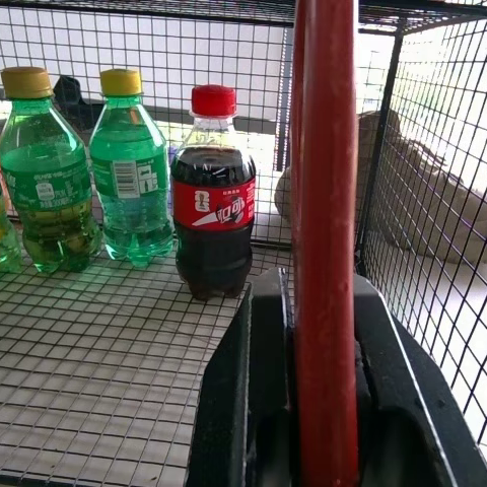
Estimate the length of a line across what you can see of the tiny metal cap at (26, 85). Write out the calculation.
Actual size ≈ 2.1 cm
Edges: (26, 67), (26, 97)
Size in the image = 97 − 67 = 30 px
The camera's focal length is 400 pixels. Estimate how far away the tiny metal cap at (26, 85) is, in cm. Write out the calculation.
Distance = focal length × actual size ÷ size in the image = 400 × 2.1 ÷ 30 = 28.0 cm
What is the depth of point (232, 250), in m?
0.293
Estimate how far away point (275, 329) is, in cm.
6.9
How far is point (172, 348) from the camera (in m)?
0.268
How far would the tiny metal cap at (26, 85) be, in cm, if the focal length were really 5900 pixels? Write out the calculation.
Distance = focal length × actual size ÷ size in the image = 5900 × 2.1 ÷ 30 = 413.0 cm
